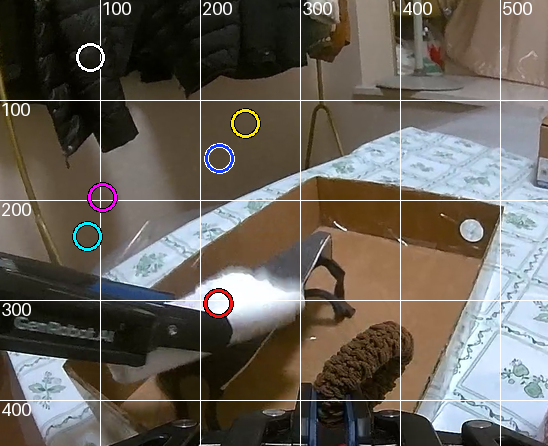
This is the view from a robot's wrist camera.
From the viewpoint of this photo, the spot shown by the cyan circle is 134 cm away.
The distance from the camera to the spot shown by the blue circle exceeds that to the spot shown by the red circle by 139 cm.
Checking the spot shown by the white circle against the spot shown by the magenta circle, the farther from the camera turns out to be the spot shown by the magenta circle.
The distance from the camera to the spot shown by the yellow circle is 161 cm.
